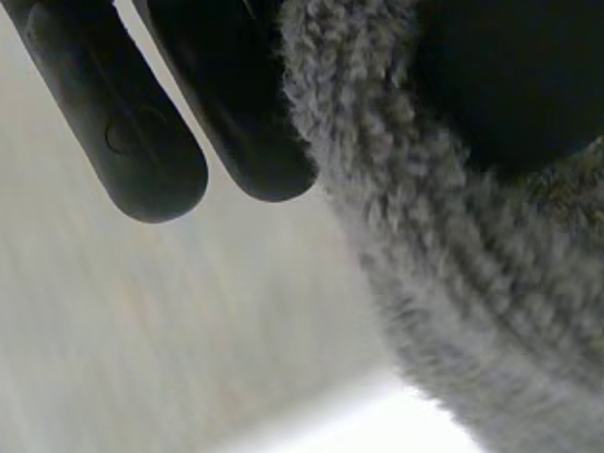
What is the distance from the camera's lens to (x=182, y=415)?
23.95 inches

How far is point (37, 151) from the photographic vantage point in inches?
22.21

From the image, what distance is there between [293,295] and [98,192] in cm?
16.9

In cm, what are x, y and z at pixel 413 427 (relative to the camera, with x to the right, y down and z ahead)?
(7.6, 13.6, 50.9)

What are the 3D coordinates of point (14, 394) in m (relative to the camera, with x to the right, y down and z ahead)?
(-0.219, 0.128, 0.592)

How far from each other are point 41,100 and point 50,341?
0.596ft

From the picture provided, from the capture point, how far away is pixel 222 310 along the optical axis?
1.965 feet

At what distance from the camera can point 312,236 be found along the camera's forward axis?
1.957 feet

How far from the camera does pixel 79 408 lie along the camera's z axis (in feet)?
1.964

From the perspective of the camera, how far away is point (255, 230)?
1.939ft

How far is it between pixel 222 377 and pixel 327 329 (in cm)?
9.2

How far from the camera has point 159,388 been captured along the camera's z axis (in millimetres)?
603

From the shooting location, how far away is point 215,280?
23.39 inches

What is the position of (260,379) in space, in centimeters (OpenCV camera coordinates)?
(-3.2, 12.3, 61.1)

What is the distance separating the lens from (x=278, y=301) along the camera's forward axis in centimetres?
60.2
